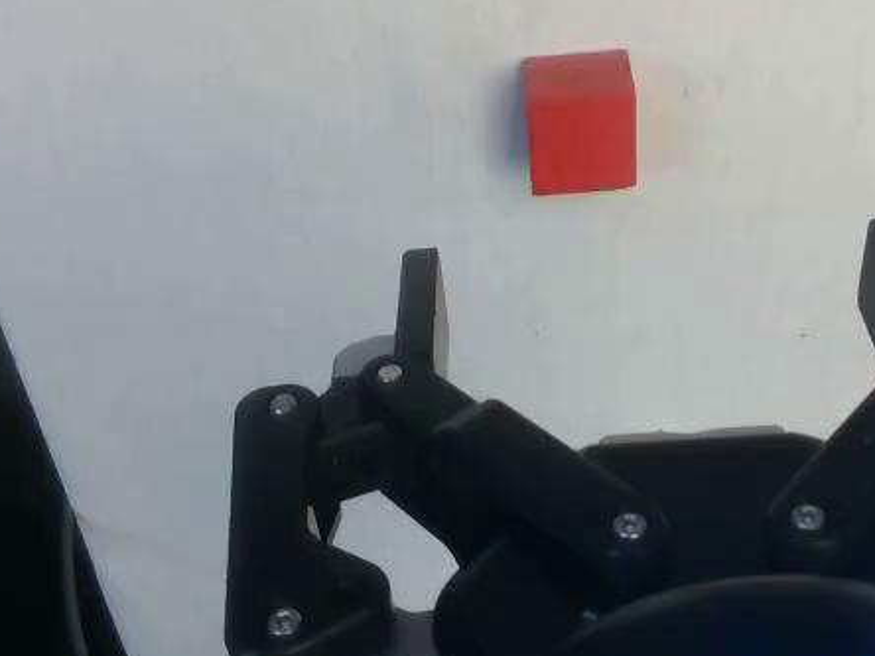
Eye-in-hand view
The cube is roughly 1.9 inches across.
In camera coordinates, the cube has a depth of 21.4 inches.
